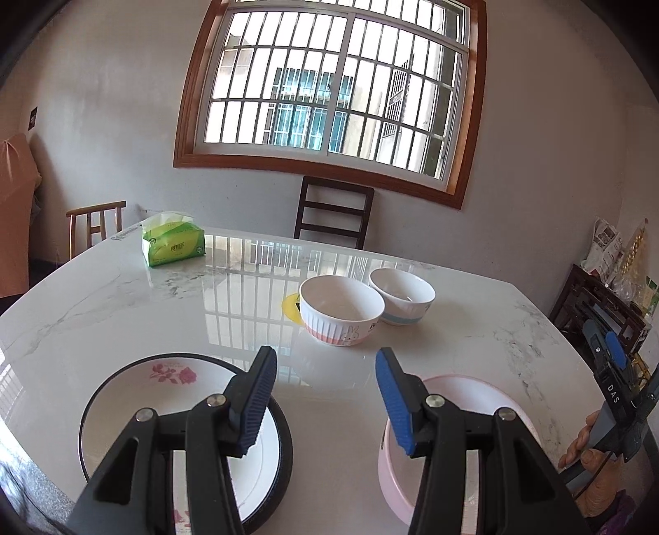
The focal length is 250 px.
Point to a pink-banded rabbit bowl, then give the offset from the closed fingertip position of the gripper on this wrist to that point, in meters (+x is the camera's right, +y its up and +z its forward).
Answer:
(342, 309), offset (0.026, -0.003, 0.248)

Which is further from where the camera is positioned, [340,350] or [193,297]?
[193,297]

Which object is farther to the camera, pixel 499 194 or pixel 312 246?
pixel 499 194

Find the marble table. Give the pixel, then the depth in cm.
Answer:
[124,296], 32.5 cm

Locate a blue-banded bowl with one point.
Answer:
(403,295)

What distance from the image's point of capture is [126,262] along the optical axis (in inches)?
16.41

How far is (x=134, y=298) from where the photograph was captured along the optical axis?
0.328 meters

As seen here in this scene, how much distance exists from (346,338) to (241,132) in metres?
1.355

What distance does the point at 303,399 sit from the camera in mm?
248

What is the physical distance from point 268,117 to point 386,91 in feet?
2.196

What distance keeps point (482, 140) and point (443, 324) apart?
1.207 metres

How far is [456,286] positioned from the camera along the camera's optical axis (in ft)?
1.956

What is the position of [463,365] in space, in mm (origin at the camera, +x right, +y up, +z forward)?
(211, -123, 328)

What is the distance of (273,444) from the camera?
0.525ft

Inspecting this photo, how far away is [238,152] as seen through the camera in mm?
1116

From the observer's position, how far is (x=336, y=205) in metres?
1.168

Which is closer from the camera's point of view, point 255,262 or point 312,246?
point 255,262

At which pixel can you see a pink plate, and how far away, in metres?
(486, 395), 0.184 metres

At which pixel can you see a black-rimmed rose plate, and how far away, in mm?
(136, 395), 171 mm

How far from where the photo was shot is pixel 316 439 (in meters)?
0.207

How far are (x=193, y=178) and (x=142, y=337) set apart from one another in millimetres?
1090

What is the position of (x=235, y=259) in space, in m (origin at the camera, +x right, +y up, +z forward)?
(-0.191, 0.054, 0.516)
